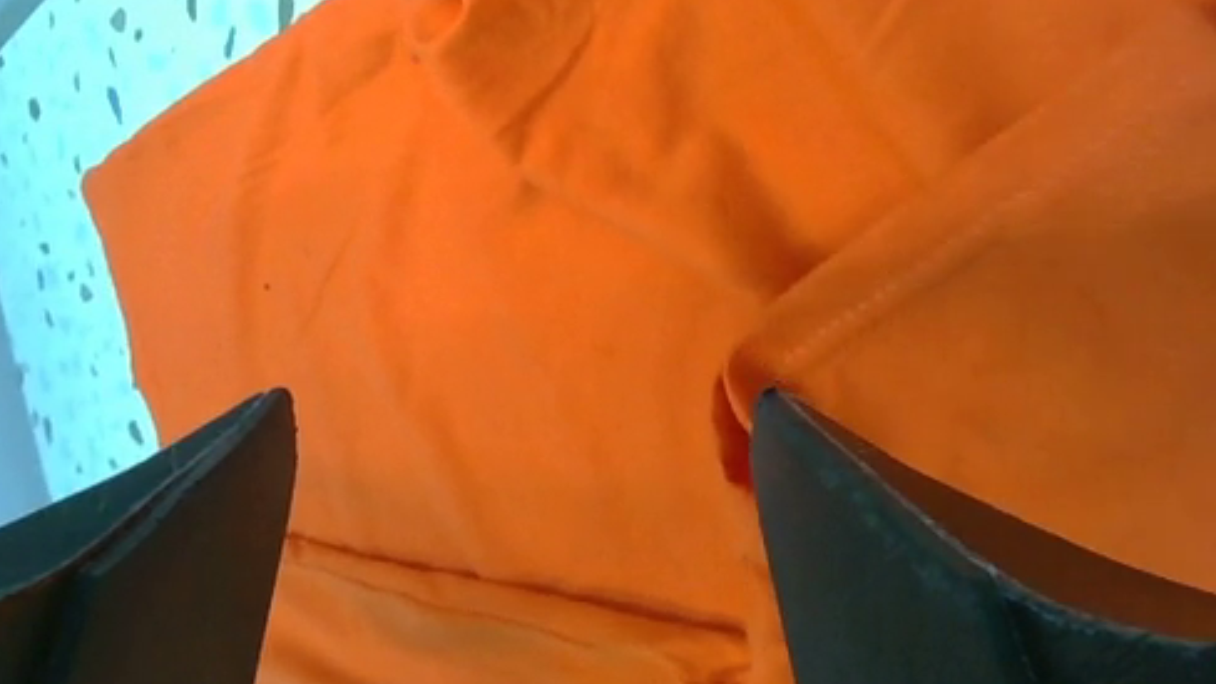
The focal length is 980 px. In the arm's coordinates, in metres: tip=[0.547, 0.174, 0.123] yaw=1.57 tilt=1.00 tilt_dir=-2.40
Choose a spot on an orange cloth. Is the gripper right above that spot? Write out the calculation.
Orange cloth: at (849, 60)
Going straight down, the gripper lands at: (824, 324)
Offset right in the image ≈ -0.001 m
Offset up in the image ≈ 0.055 m
Image right, in the arm's axes = (cos(yaw), sin(yaw)) = (cos(1.57), sin(1.57)) = (0.001, 1.000)
Image up, in the arm's axes = (-sin(yaw), cos(yaw)) = (-1.000, 0.001)
Move = offset right × image right + offset up × image up = -0.001 × (0.001, 1.000) + 0.055 × (-1.000, 0.001) = (-0.055, -0.001) m
Target = tip + move = (0.547, 0.174) + (-0.055, -0.001) = (0.492, 0.173) m
Distance to move = √((-0.055)² + (-0.001)²) = 0.055 m
Lined up (within 0.02 m)? 0.055 ≥ 0.02, so no
